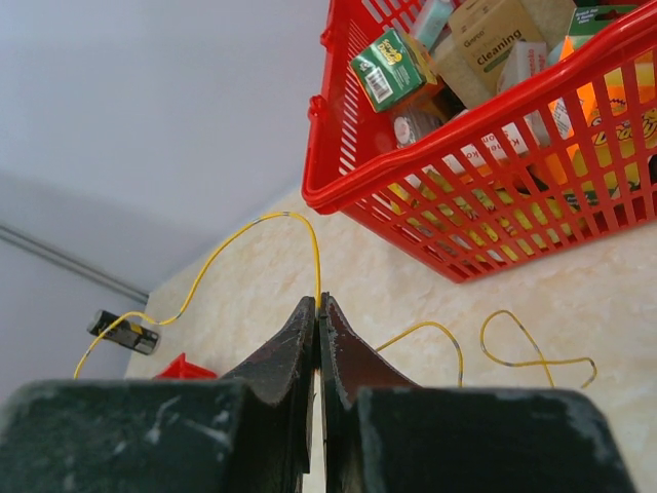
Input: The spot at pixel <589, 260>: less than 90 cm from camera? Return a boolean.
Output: true
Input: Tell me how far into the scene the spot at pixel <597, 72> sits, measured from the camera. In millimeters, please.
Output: approx. 230 mm
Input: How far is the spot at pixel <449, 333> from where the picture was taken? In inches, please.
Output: approx. 18.2 in
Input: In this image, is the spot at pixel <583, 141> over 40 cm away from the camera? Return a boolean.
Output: false
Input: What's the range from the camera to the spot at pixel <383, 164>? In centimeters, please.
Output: approx. 29.6 cm
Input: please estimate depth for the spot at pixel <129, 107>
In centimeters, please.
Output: approx. 74.6 cm
